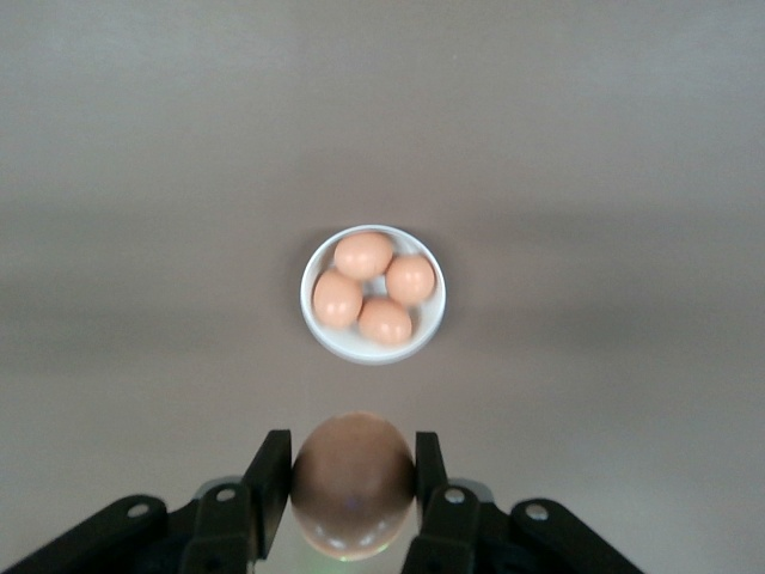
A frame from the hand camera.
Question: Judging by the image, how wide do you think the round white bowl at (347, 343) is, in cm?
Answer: 12.2 cm

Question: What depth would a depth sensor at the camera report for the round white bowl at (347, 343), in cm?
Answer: 40.4 cm

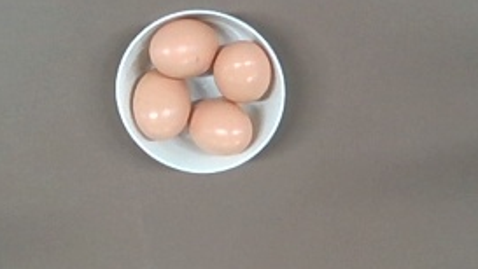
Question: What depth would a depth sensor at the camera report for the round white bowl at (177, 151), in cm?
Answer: 49.9 cm

